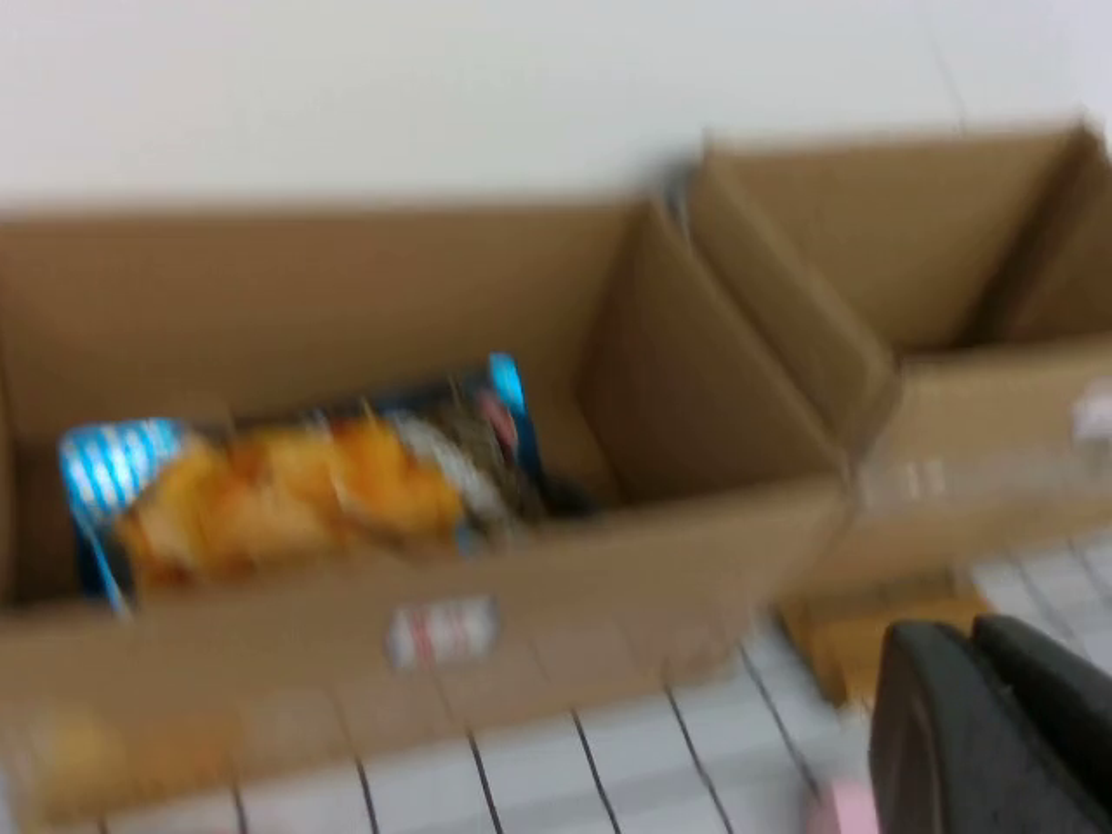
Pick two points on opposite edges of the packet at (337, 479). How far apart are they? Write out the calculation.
True size ≈ 21.8 cm
Edge pixels: (76, 525), (535, 445)
Apparent size = sqrt((535 - 76)^2 + (525 - 445)^2) = 466 px
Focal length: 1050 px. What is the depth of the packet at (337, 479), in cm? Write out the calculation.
Distance = focal length * true size / apparent size = 1050 * 21.8 / 466 = 49.1 cm
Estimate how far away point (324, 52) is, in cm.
43.2
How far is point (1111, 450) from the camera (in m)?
0.503
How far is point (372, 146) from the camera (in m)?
0.471
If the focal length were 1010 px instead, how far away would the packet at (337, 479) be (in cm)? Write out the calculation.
Distance = focal length * true size / apparent size = 1010 * 21.8 / 466 = 47.2 cm
